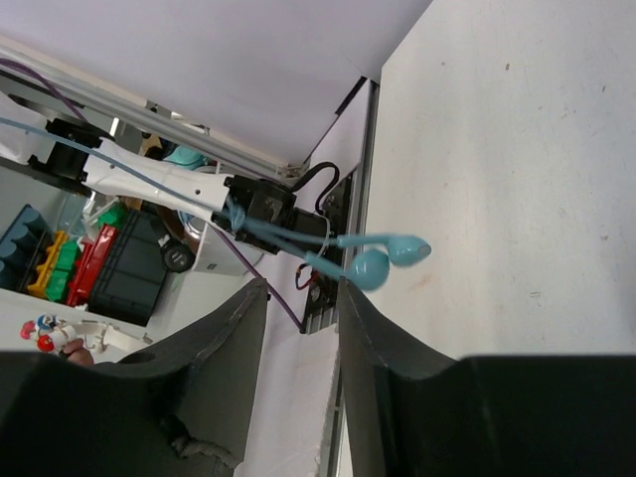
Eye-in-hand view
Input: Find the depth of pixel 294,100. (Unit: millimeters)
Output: Maybe 723mm.
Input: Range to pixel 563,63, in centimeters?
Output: It's about 26.0cm away.
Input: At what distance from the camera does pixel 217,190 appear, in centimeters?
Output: Looks like 47.3cm.
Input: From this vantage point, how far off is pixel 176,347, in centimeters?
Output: 8.0cm from the camera.
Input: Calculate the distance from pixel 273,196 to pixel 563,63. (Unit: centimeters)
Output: Estimated: 31.5cm.
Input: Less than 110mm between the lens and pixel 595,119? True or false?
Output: False.
